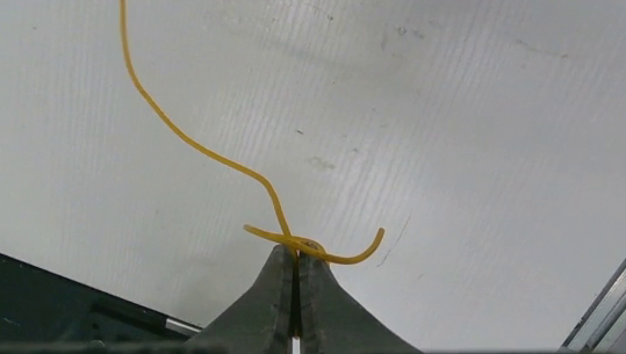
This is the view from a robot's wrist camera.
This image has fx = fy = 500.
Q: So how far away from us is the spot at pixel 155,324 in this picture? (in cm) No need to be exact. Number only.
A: 40
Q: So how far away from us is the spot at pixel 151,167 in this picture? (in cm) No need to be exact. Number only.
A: 34
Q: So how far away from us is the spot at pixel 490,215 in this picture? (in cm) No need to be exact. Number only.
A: 32
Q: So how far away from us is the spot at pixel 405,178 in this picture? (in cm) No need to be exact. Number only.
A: 32
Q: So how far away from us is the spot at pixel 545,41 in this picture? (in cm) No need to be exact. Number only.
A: 27
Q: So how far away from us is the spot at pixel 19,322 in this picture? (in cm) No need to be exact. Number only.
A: 42
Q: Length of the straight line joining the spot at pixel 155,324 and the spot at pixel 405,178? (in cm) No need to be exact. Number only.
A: 24
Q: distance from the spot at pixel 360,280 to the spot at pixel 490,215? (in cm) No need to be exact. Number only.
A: 10
